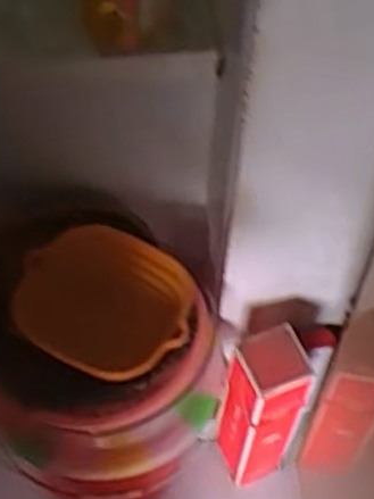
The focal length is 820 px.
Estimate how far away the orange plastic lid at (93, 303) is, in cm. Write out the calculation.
Endpoints: (24, 262), (189, 339)
True size ≈ 23.2 cm
Size in the image = √((189 − 24)² + (339 − 262)²) = 182 px
Distance = focal length × true size / size in the image = 820 × 23.2 / 182 = 104.5 cm
